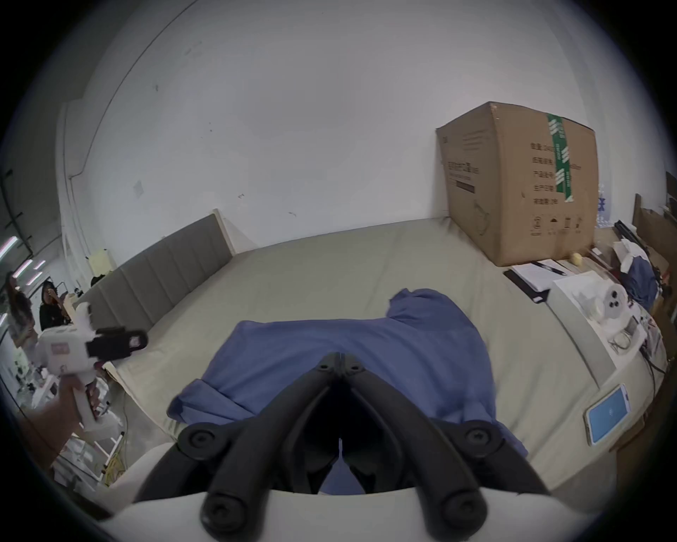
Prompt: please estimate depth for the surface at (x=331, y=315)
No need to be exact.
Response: It's about 52 centimetres away.

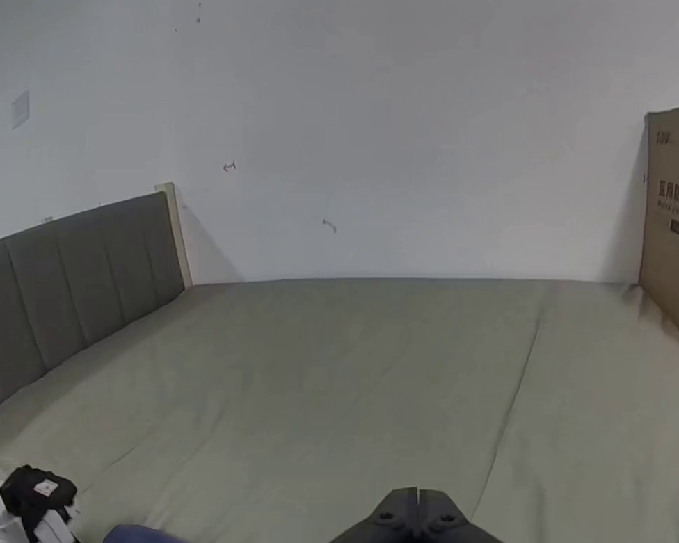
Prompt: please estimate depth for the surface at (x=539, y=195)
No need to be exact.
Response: It's about 98 centimetres away.

